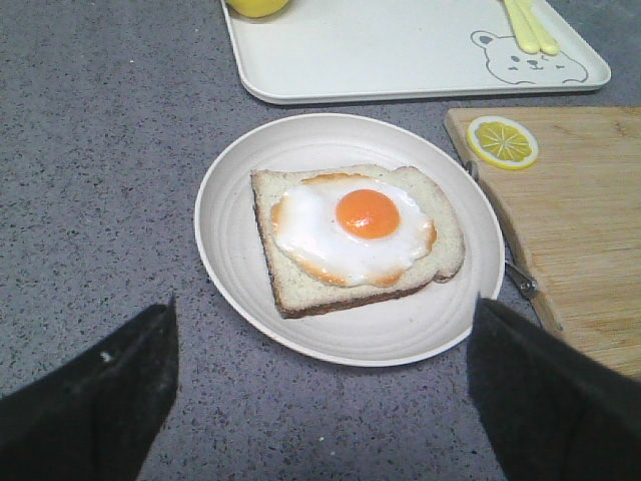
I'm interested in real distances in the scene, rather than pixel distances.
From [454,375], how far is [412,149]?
16.5 cm

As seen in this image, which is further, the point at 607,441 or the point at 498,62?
the point at 498,62

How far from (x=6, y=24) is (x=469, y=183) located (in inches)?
16.09

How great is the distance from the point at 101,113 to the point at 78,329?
178mm

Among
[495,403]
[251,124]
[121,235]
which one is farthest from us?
[251,124]

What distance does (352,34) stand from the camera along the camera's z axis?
1.653 feet

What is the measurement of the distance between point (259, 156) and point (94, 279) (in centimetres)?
13.5

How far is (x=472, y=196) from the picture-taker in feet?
1.137

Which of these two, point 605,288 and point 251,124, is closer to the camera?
point 605,288

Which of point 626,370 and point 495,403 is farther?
point 626,370

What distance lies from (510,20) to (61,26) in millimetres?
459

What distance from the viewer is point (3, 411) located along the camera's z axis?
6.7 cm

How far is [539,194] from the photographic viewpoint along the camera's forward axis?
0.370 metres

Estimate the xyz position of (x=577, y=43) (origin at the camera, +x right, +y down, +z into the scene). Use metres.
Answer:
(0.277, -0.189, 0.537)

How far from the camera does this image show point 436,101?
0.449 metres

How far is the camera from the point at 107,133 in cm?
36.2

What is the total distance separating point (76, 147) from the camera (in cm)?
35.0

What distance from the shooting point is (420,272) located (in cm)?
30.6

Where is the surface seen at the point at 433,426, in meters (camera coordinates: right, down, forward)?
(0.060, 0.112, 0.265)

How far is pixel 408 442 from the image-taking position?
0.258 meters

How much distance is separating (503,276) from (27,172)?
0.327 metres

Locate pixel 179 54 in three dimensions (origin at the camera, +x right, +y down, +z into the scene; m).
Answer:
(-0.124, -0.144, 0.435)

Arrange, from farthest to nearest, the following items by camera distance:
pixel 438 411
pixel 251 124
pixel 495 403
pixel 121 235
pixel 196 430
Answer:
pixel 251 124 → pixel 121 235 → pixel 438 411 → pixel 196 430 → pixel 495 403
